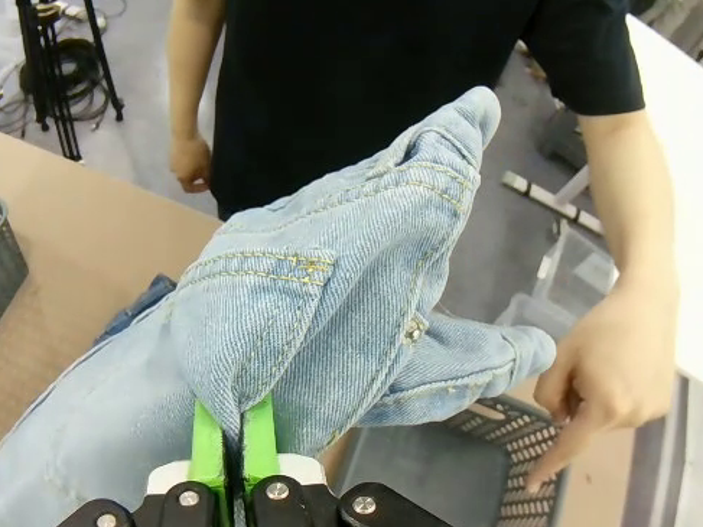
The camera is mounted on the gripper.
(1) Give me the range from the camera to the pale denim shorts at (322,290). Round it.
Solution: Around 13 centimeters
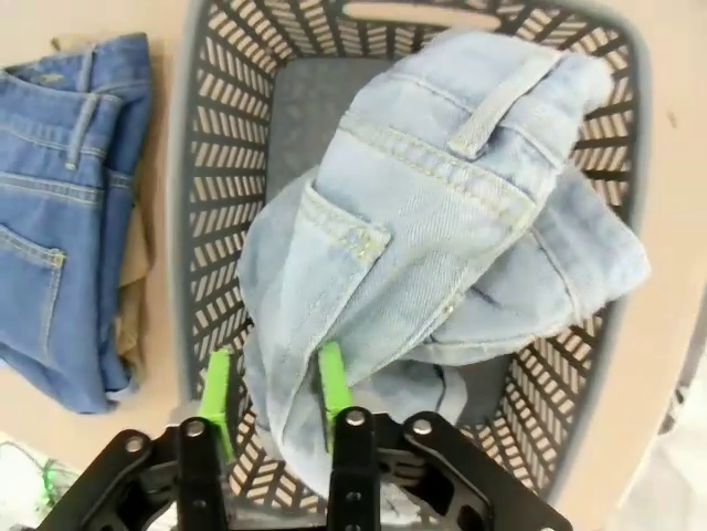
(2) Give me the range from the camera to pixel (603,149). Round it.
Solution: Around 18 centimeters
